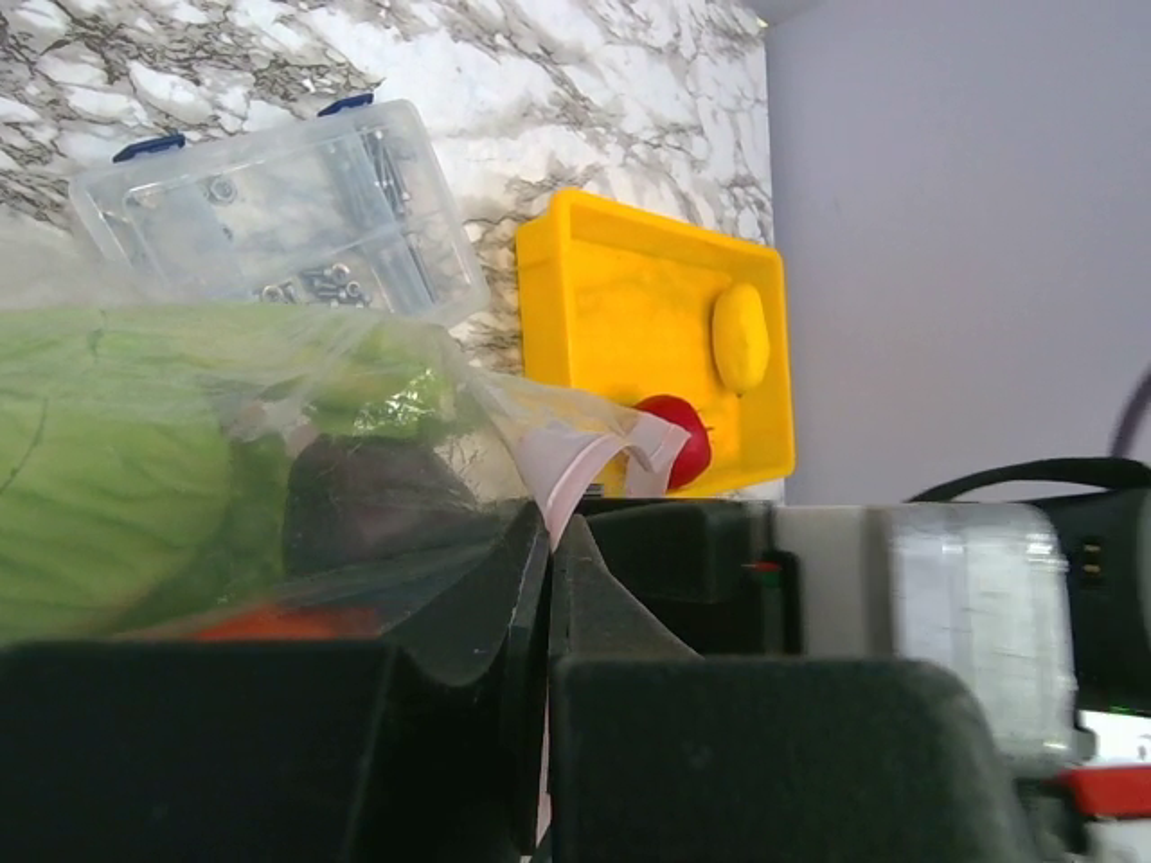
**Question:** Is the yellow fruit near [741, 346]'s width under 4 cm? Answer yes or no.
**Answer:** no

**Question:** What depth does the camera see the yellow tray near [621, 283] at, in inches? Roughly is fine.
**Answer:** about 26 in

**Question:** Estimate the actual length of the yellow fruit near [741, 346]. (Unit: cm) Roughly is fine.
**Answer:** about 12 cm

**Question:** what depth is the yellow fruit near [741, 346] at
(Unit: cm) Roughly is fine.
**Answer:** about 74 cm

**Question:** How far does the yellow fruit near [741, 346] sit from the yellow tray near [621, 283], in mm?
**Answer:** about 167 mm

